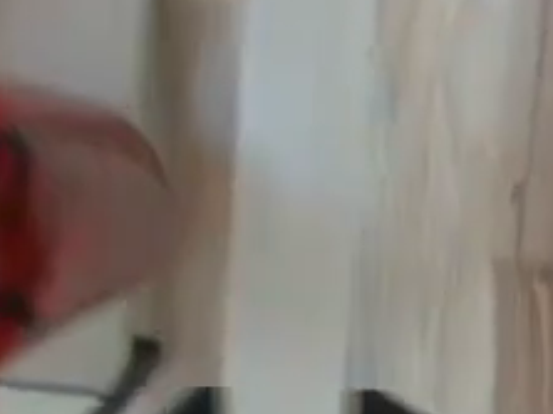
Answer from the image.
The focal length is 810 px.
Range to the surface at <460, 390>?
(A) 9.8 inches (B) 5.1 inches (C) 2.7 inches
A
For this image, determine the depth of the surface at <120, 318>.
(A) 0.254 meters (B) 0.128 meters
A
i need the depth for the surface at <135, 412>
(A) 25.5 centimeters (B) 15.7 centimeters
A
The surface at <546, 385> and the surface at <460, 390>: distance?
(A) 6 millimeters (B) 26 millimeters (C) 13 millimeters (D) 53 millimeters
B
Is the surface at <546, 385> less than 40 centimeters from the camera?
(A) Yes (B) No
A
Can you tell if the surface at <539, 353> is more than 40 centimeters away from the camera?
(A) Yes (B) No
B
